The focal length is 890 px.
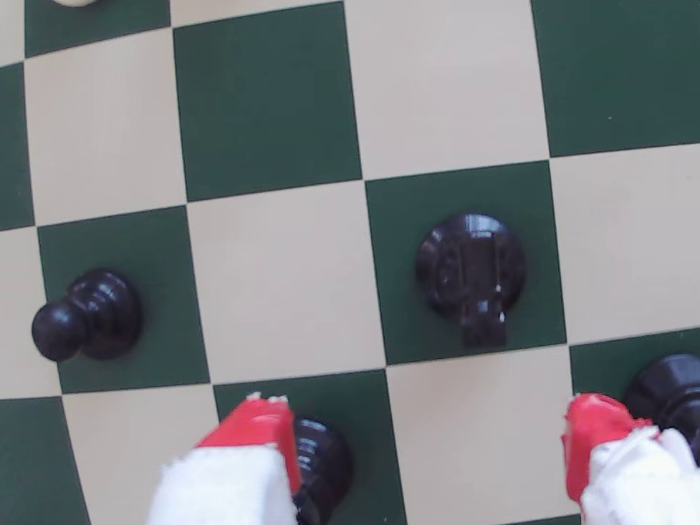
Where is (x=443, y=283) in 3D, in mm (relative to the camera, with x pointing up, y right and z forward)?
(-4, 17, 161)

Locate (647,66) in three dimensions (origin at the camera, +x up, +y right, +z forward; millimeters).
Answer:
(40, 60, 169)

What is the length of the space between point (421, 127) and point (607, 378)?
0.064 m

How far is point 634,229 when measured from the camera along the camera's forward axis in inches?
6.80

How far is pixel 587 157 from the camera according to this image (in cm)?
17.2

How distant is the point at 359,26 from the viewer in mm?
173

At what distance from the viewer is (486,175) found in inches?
6.85

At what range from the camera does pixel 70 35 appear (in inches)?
7.01

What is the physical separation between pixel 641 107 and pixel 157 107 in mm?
100

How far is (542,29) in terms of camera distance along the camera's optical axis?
0.559ft

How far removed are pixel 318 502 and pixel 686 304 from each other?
85mm

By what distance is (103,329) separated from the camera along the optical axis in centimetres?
17.0

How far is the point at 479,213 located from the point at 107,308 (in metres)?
0.077

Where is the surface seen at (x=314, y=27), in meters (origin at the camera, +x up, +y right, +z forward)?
(0.047, -0.008, 0.174)

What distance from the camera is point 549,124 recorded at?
0.172 metres

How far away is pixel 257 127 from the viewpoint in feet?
0.580

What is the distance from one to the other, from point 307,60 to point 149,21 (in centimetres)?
3.6

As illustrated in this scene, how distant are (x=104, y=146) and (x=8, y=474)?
82 millimetres
